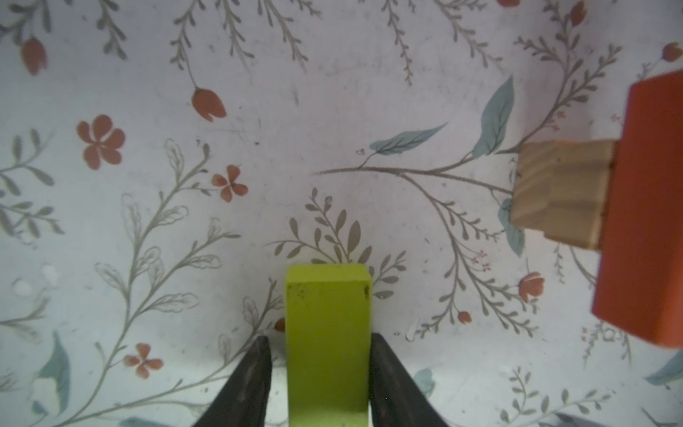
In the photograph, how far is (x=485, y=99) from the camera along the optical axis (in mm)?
89

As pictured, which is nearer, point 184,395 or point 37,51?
point 37,51

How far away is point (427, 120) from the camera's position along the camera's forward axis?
89mm

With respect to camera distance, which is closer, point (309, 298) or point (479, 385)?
point (309, 298)

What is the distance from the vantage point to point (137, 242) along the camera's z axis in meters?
0.090

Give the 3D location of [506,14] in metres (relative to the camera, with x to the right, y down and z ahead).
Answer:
(0.066, -0.065, 0.086)

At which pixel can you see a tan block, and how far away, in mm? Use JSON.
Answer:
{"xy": [561, 192], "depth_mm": 77}

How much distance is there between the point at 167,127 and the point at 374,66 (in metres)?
0.076

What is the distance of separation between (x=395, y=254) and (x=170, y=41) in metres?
0.107

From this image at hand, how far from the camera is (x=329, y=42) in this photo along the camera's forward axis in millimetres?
84

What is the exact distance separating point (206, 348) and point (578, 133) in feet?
0.547

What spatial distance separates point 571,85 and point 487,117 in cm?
3.4

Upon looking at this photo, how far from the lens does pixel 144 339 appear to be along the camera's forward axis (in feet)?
0.312

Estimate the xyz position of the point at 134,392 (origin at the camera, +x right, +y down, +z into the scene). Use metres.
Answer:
(-0.077, 0.069, 0.098)

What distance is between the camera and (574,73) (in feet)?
0.294

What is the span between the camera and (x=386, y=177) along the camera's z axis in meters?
0.091

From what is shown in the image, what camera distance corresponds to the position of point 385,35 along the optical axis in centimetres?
8.4

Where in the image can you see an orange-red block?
(650, 206)

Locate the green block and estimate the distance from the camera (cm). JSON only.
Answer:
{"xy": [327, 347], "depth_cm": 8.3}
